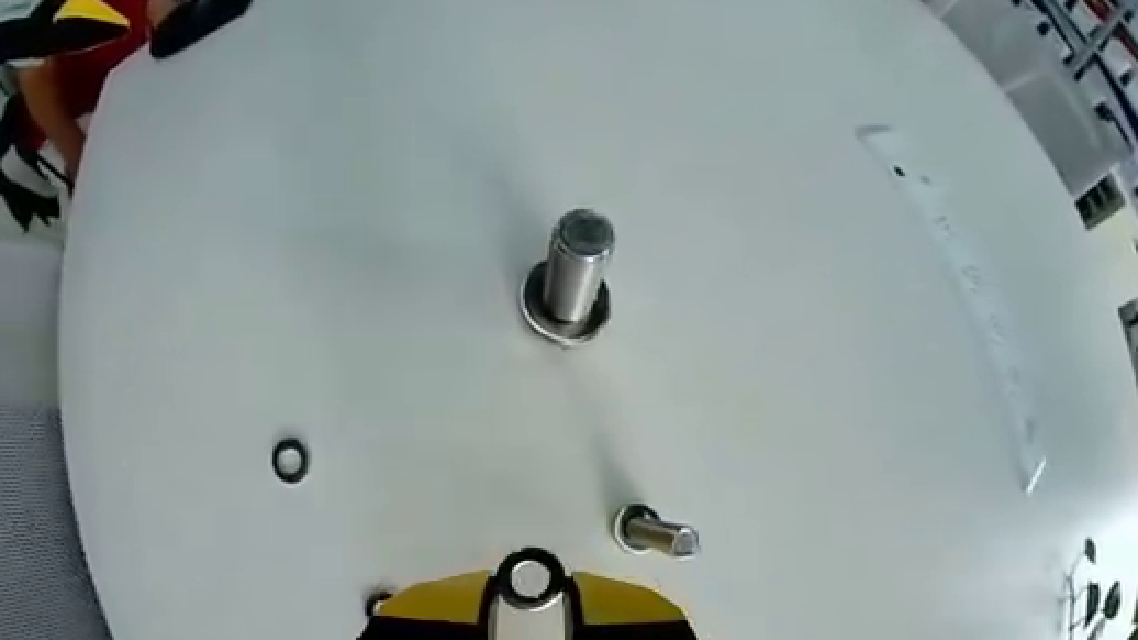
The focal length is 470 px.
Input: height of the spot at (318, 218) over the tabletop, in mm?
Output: It's 0 mm up.
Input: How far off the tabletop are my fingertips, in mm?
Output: The tips are 52 mm up.
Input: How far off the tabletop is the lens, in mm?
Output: The camera is at 189 mm.
